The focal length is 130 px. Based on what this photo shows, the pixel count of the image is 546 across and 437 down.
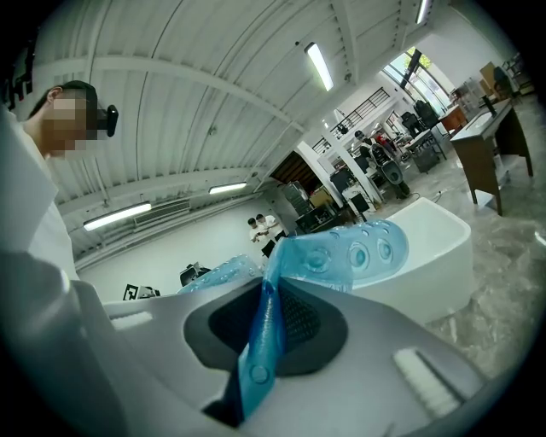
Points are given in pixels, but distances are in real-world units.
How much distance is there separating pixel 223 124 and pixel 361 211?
3177mm

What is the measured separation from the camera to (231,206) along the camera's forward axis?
450.6 centimetres

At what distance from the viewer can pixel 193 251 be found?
3.023 metres

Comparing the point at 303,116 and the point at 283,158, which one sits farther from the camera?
the point at 283,158

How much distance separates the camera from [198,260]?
299.6 cm

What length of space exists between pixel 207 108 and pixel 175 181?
1.299 m

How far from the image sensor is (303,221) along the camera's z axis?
3516 millimetres

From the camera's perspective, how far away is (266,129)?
8.011 feet

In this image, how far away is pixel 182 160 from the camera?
5.887 feet

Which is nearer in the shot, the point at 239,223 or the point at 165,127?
the point at 165,127

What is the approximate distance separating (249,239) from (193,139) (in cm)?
342.1

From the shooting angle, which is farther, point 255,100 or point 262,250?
point 262,250

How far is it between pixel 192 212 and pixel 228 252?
153.1cm

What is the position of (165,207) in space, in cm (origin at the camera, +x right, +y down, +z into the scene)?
(-216.3, -15.2, 222.9)

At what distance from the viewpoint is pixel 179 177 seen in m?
1.982

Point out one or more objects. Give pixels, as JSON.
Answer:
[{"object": "mat", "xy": [260, 341]}]

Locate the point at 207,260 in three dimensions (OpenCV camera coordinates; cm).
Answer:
(-167.1, 121.6, 315.4)

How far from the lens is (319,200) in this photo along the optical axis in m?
3.517
